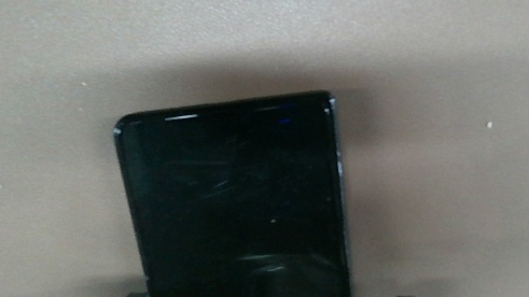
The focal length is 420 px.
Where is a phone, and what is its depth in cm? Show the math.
Position in the image: (233, 184)
Edges: (144, 271), (346, 250)
Size in the image = sqrt((346 - 144)^2 + (271 - 250)^2) = 203 px
Actual size ≈ 6.7 cm
Distance = focal length * actual size / size in the image = 420 * 6.7 / 203 = 13.9 cm
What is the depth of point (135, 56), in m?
0.133
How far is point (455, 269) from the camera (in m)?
0.157
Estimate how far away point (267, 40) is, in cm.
13.4
